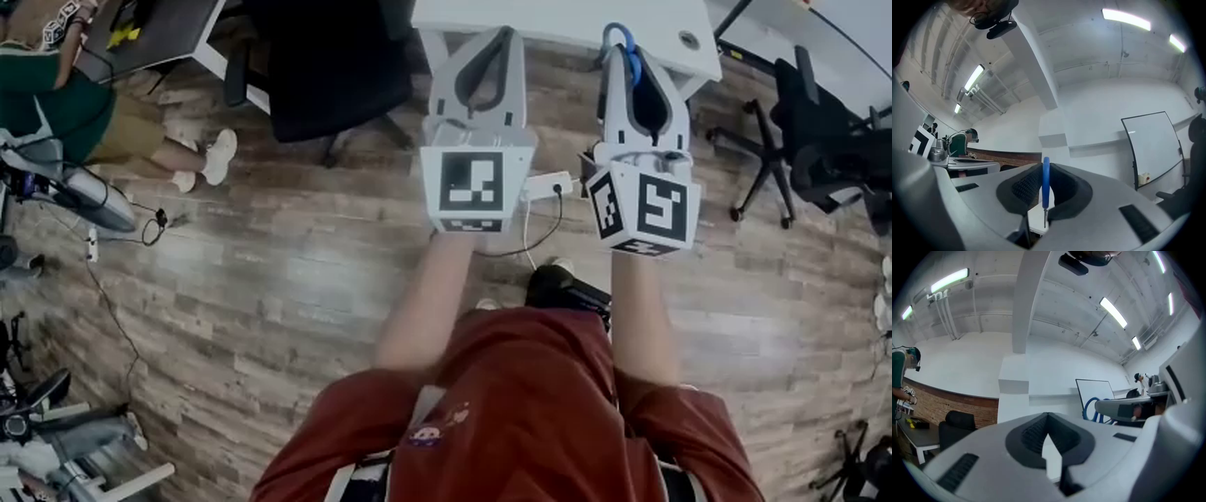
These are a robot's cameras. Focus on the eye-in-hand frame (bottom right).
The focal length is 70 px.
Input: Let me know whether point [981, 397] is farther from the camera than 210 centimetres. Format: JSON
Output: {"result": false}
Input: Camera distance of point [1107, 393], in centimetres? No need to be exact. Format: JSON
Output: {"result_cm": 148}
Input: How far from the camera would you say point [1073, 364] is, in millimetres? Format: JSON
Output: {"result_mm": 1783}
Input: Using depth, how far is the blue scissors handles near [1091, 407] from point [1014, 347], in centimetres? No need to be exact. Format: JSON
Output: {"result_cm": 162}
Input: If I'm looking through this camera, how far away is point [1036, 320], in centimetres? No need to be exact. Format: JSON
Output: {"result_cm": 156}
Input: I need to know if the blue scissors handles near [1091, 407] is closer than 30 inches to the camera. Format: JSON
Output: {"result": false}
